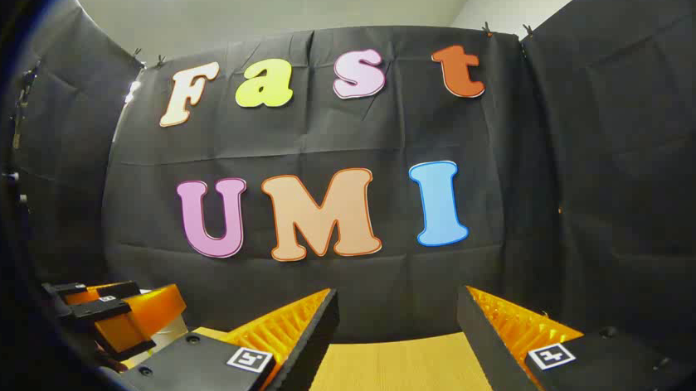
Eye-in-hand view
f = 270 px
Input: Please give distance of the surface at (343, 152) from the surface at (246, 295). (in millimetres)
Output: 633
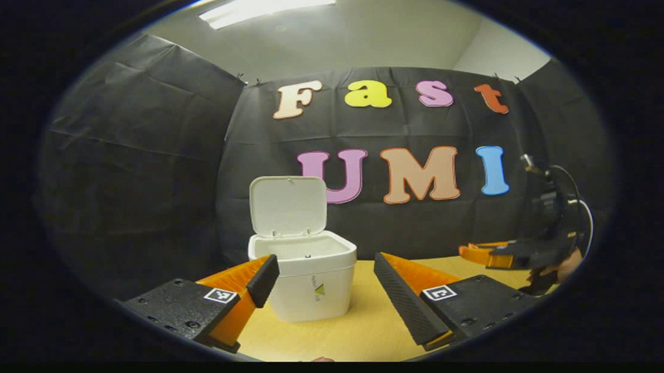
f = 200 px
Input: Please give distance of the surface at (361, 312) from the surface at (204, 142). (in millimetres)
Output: 1012
